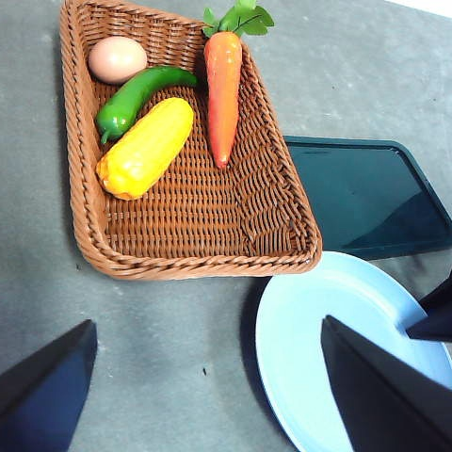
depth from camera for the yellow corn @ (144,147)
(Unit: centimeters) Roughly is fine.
approx. 34 centimeters

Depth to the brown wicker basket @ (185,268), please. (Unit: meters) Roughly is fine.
approx. 0.29 meters

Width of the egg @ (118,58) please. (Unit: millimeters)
approx. 54 millimeters

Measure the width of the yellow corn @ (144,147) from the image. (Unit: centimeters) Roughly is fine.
approx. 4 centimeters

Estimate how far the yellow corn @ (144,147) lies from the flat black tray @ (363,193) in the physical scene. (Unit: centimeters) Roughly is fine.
approx. 29 centimeters

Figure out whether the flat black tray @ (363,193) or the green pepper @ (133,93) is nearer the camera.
the green pepper

